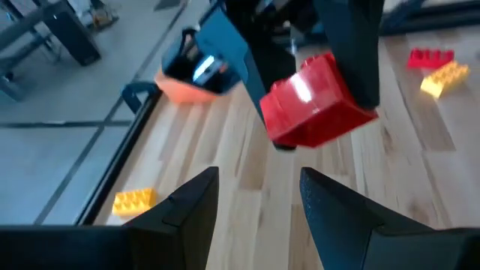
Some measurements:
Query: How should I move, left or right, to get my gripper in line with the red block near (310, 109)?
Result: right
